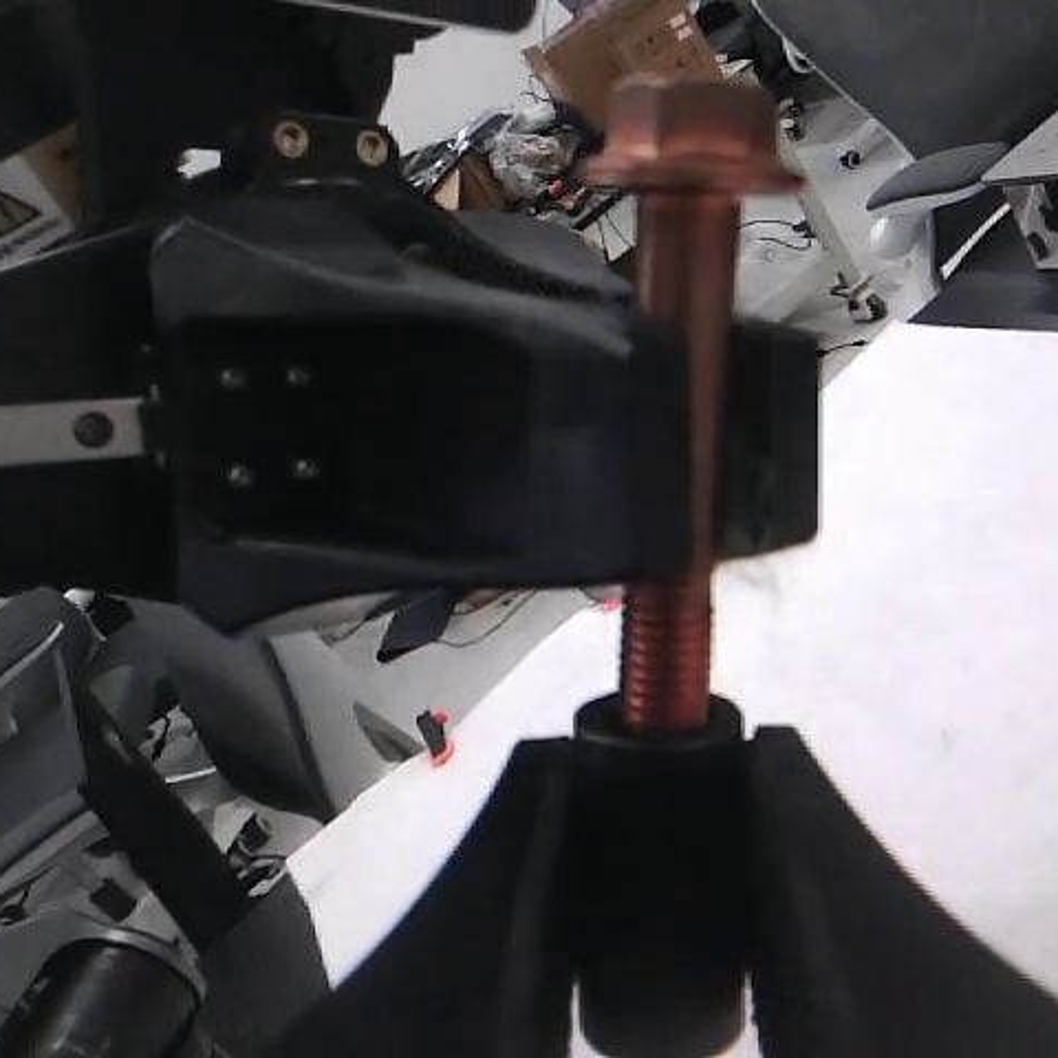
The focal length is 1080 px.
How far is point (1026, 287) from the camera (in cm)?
80.6
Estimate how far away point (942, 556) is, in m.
0.609
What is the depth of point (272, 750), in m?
1.004
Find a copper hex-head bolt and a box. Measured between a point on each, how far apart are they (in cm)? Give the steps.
Copper hex-head bolt: pixel (691, 144), depth: about 9.1 cm
Box: pixel (618, 38), depth: about 207.9 cm
Difference in the image plane: about 82.2 cm
Depth difference = 207.9 - 9.1 = 198.8 cm
Distance = sqrt(difference in the image plane^2 + depth difference^2) = sqrt(82.2^2 + 198.8^2) = 215.1 cm
